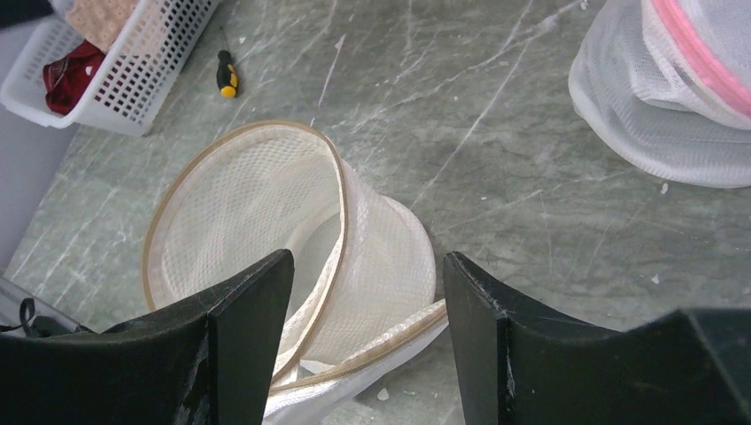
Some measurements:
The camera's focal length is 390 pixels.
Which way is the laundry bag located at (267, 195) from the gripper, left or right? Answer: left
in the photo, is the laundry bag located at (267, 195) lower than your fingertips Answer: no
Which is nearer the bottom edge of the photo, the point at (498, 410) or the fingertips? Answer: the point at (498, 410)
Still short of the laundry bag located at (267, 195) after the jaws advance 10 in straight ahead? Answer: no
